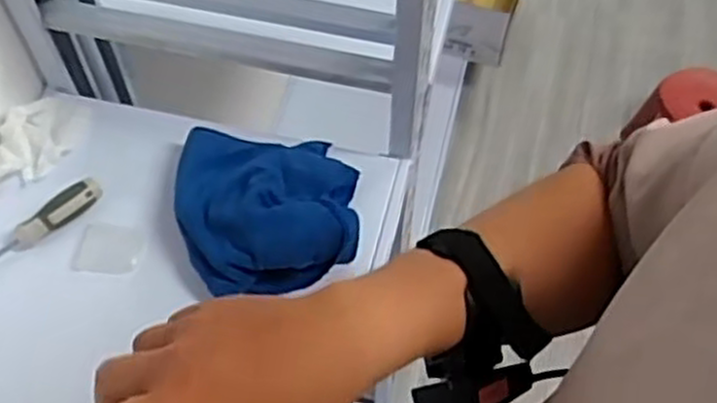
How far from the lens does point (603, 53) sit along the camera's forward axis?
2.253m

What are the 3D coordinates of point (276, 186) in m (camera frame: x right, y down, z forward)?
(-0.075, -0.013, 0.709)

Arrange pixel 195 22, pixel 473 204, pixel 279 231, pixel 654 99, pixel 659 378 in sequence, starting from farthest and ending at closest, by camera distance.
pixel 473 204
pixel 654 99
pixel 195 22
pixel 279 231
pixel 659 378

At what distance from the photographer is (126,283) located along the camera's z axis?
2.413ft

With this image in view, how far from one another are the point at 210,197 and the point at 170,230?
8.9 cm

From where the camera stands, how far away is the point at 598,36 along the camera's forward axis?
7.405 ft

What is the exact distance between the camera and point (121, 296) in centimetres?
73.2

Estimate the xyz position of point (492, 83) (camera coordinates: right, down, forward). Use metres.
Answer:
(0.377, -0.332, 2.191)

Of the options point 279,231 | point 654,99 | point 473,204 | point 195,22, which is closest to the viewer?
point 279,231

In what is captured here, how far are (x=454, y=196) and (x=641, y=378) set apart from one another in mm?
1867

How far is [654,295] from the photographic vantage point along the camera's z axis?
336mm

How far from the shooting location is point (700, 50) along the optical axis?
2289 millimetres

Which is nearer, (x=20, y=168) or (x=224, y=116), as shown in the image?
(x=20, y=168)

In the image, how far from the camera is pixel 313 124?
40.88 inches

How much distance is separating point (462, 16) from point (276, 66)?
1233mm

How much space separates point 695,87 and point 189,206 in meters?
1.519

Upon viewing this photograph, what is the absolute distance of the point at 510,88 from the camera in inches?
86.81

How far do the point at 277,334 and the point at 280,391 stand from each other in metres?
0.028

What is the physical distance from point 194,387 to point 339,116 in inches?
27.09

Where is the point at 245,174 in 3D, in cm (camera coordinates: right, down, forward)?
(-10.5, -2.5, 72.2)

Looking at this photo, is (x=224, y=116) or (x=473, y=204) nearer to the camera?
(x=224, y=116)

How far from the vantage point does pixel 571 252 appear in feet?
1.528
